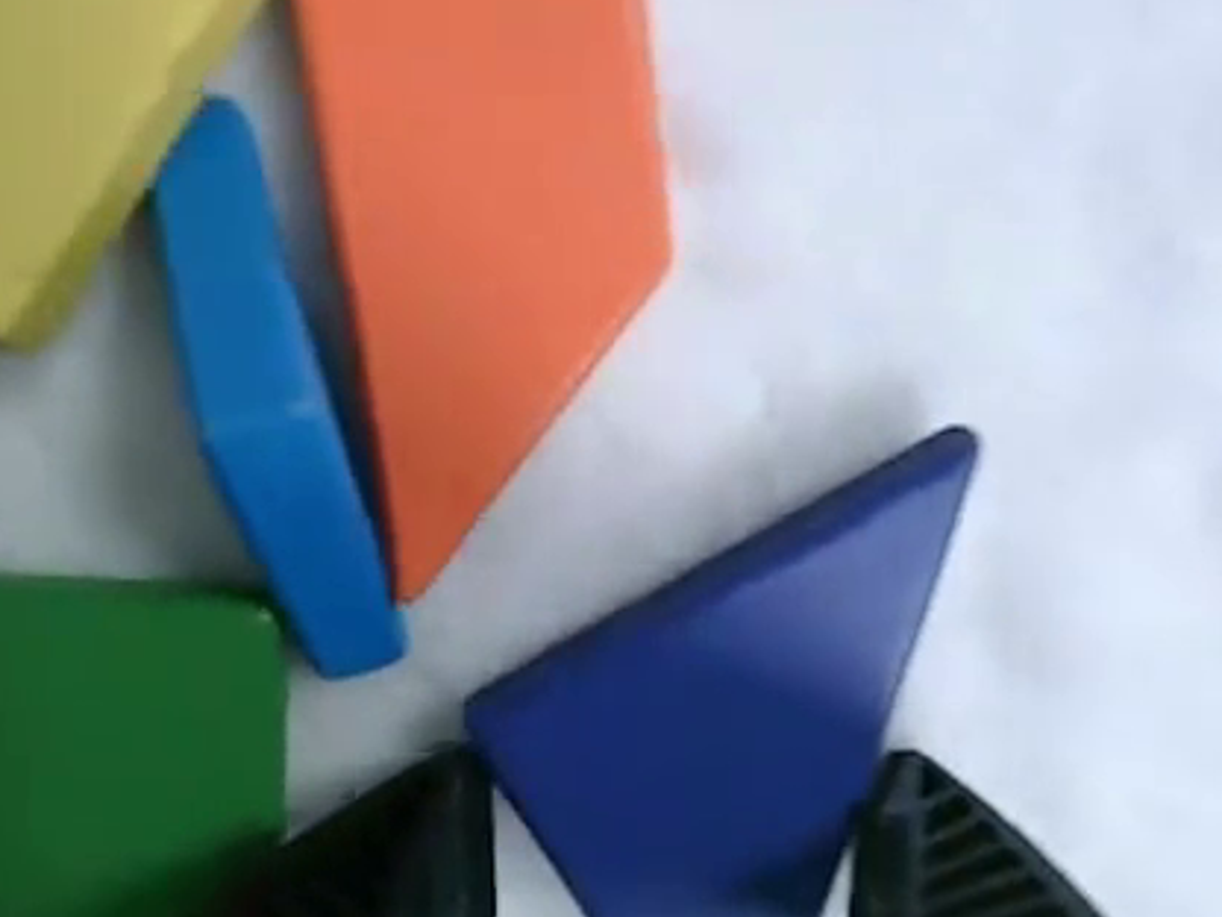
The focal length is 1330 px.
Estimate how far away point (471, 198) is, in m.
0.101
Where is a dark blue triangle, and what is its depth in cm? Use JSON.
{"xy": [691, 750], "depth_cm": 11.2}
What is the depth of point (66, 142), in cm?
9.5
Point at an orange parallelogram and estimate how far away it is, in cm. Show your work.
Location: (474, 39)
Edges: (342, 256), (665, 210)
Size in pixels = √((665 − 342)² + (256 − 210)²) = 326 px
Actual size ≈ 2.5 cm
Distance from the camera = focal length × actual size ÷ size in pixels = 1330 × 2.5 ÷ 326 = 10.2 cm
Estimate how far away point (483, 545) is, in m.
0.113
